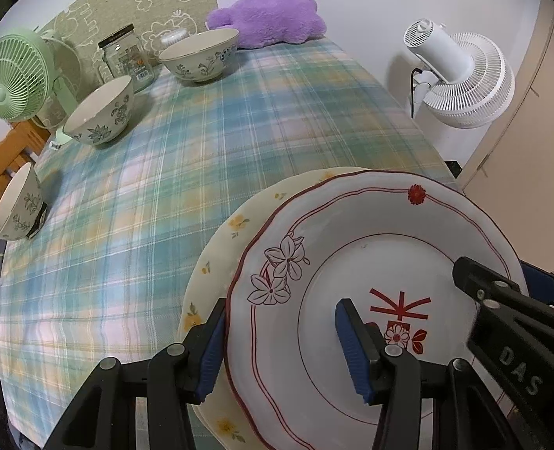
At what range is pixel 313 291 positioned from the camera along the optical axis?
12.6 cm

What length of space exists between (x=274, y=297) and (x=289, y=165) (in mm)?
136

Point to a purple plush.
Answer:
[270,20]

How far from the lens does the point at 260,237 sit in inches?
4.71

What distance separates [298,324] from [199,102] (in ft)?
0.994

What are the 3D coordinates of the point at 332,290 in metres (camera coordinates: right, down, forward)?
(0.031, 0.036, 0.127)

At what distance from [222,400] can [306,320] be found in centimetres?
6.3

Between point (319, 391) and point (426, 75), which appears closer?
point (319, 391)

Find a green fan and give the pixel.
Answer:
(15, 77)

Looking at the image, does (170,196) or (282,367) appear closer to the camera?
(282,367)

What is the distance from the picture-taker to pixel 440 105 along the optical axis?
0.412 meters

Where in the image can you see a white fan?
(462, 77)

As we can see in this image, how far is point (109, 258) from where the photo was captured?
0.188m

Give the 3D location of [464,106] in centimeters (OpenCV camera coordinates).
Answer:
(39.3, -26.3, 35.0)

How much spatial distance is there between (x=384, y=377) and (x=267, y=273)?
71mm

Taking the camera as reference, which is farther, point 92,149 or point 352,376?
point 92,149

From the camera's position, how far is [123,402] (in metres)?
0.051

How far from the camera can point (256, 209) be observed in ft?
0.473

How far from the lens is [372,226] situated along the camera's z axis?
137 millimetres

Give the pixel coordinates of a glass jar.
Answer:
(125, 60)

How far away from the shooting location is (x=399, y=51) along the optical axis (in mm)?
474
